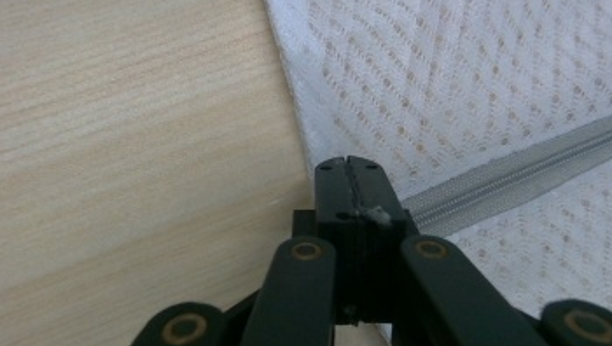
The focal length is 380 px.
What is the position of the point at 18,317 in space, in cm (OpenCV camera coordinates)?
(-8.5, 4.2, 11.4)

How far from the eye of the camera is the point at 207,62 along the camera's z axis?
122 mm

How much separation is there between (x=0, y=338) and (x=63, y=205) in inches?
1.64

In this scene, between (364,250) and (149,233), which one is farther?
(149,233)

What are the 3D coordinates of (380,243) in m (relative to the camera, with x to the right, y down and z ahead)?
(0.015, 0.014, 0.077)

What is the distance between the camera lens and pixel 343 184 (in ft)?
0.29

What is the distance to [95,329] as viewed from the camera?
0.12m

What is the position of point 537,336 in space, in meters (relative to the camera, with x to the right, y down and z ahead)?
(0.031, 0.022, 0.050)

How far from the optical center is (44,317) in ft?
0.38

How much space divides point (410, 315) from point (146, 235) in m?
0.09

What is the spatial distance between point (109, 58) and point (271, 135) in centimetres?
5.5

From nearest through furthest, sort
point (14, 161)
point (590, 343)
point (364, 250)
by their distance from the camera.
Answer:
1. point (590, 343)
2. point (364, 250)
3. point (14, 161)

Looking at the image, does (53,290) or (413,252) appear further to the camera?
(53,290)

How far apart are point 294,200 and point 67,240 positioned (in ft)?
0.23

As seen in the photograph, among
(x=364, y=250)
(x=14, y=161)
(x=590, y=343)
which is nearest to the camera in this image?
(x=590, y=343)

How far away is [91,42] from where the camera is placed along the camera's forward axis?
0.382 ft

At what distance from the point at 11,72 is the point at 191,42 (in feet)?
0.17

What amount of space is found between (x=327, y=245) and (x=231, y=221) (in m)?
0.06

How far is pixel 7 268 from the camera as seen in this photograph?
0.372ft

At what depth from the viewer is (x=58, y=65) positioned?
0.377ft

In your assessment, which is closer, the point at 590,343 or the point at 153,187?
the point at 590,343

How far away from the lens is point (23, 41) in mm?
113

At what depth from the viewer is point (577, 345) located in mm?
51
